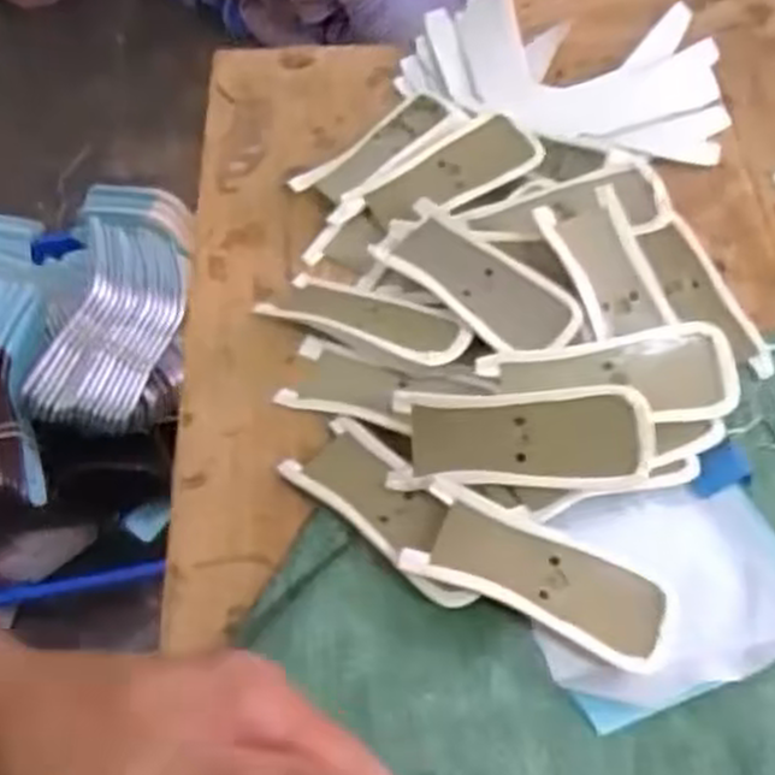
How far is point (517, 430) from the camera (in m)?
0.45
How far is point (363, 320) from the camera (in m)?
0.51
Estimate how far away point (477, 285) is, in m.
0.51
